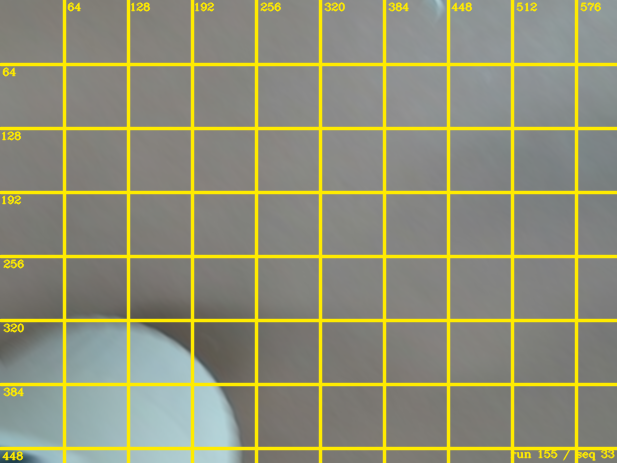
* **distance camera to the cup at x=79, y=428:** 13.1 cm.
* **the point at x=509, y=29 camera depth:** 22.9 cm.
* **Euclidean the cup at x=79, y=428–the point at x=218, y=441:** 6.1 cm.
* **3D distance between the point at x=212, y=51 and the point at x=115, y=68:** 3.1 cm.
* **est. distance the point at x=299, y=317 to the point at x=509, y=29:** 11.0 cm.
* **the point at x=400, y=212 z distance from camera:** 23.0 cm.
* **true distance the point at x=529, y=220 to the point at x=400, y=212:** 4.1 cm.
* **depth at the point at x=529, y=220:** 23.2 cm.
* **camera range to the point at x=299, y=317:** 23.1 cm.
